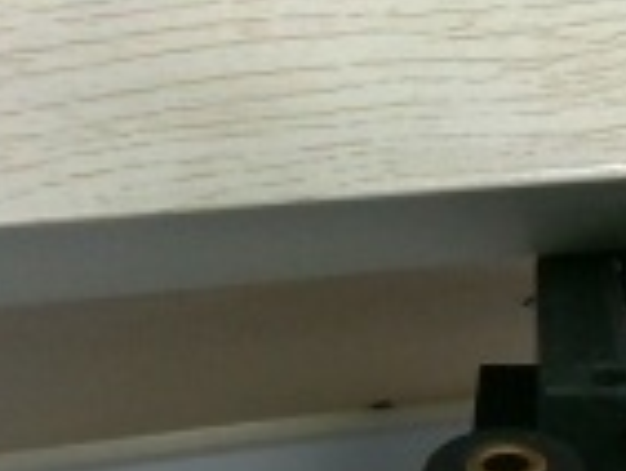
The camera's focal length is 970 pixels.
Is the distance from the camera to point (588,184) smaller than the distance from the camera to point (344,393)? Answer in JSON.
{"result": true}
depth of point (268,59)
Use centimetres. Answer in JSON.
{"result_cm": 8.3}
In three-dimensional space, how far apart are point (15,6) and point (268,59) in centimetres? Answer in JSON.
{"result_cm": 2.1}
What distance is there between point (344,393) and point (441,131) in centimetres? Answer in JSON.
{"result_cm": 16.4}
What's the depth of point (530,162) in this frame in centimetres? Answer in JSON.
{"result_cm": 7.9}
